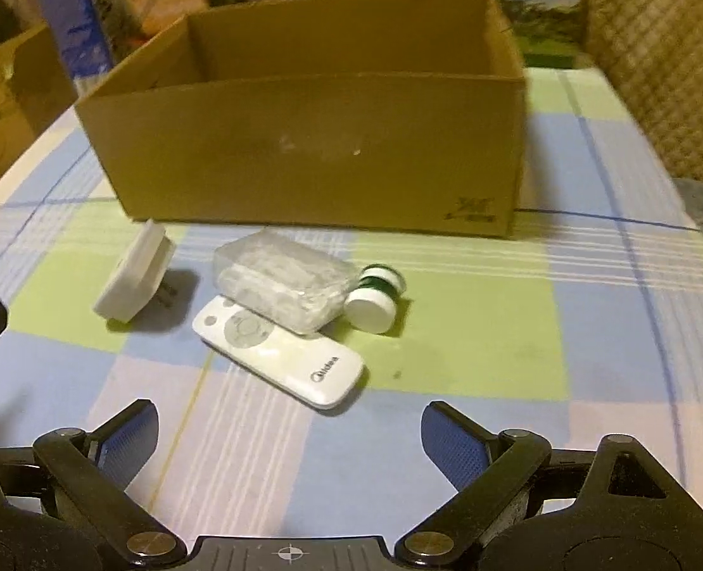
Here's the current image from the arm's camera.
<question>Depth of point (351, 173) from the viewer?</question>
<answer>33 centimetres</answer>
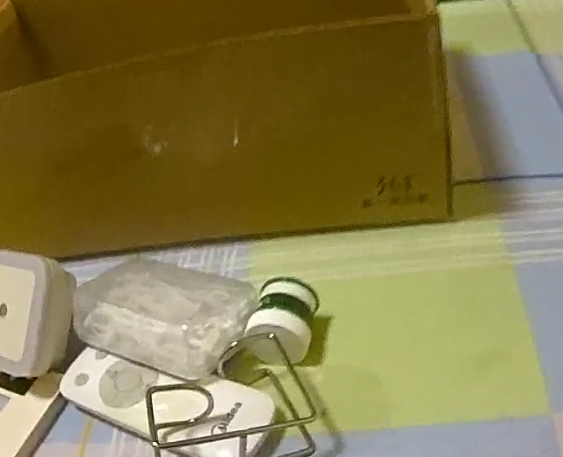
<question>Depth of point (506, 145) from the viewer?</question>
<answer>41 centimetres</answer>
